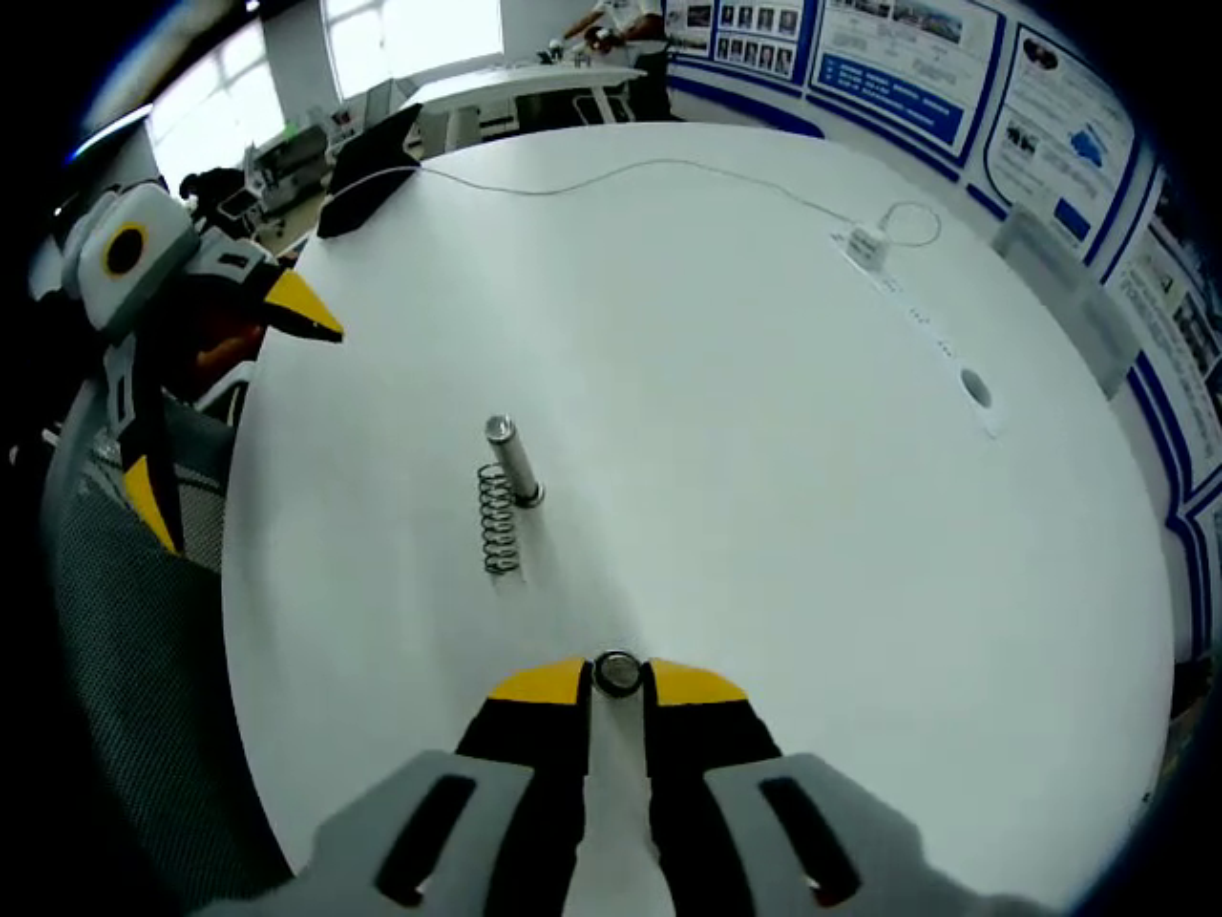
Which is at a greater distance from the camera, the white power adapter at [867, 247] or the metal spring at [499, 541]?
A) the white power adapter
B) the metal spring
A
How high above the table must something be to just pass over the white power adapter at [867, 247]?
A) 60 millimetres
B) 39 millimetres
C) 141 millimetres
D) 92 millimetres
B
